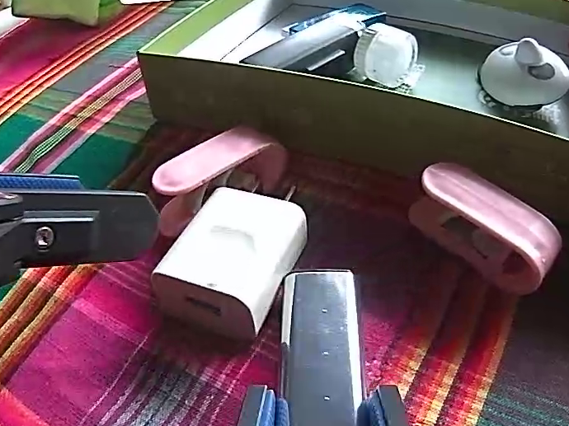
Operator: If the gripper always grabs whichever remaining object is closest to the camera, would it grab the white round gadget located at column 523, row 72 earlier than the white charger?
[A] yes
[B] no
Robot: B
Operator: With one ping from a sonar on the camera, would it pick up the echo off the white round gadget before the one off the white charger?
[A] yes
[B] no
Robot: B
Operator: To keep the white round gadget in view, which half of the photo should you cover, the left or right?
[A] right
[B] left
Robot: B
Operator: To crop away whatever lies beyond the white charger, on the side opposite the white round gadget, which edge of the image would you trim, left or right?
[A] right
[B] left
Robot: B
